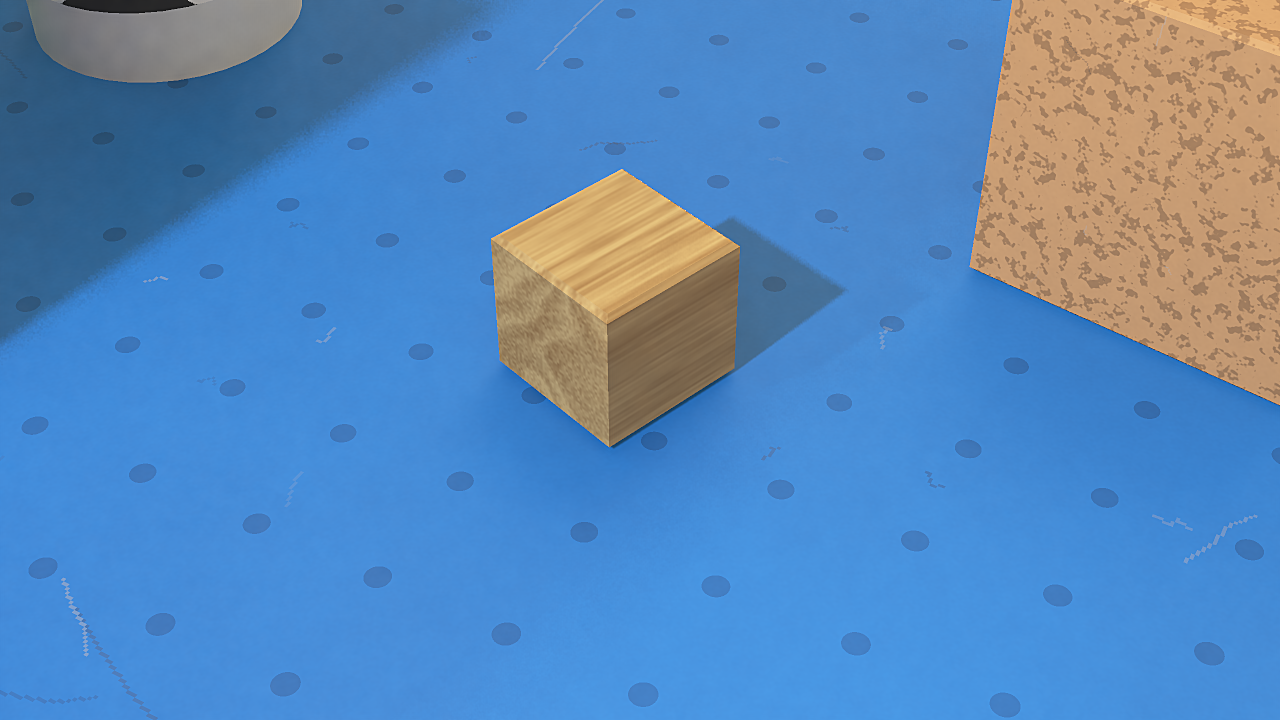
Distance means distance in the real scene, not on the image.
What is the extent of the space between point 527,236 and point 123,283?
7.6 cm

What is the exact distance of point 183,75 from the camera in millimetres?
333

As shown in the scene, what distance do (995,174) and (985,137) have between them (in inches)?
1.76

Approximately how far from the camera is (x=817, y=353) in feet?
0.904

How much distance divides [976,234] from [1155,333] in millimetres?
33

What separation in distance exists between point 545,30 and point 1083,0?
12.7cm

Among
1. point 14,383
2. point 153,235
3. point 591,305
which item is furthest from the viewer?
point 153,235

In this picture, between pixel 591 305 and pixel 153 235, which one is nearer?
pixel 591 305

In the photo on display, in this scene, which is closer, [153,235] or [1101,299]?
[1101,299]

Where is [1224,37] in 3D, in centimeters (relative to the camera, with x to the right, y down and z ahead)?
(7.9, -4.4, 23.8)

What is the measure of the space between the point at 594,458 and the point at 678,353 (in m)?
0.020

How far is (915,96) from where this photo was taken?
32.9 cm

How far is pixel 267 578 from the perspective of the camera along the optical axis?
9.51 inches

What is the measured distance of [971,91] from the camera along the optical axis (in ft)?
1.083

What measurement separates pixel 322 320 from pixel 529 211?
4.3 cm

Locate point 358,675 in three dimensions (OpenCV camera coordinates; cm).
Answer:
(-3.7, 4.1, 22.9)

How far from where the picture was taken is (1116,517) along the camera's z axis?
0.250 meters

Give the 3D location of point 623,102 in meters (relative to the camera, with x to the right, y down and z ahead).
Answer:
(-0.003, -0.048, 0.327)

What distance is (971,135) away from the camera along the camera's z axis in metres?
0.319

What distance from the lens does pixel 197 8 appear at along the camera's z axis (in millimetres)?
325

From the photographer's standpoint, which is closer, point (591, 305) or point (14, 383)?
point (591, 305)

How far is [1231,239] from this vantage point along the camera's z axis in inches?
10.04

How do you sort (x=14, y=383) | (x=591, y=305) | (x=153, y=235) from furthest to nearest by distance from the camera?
(x=153, y=235)
(x=14, y=383)
(x=591, y=305)
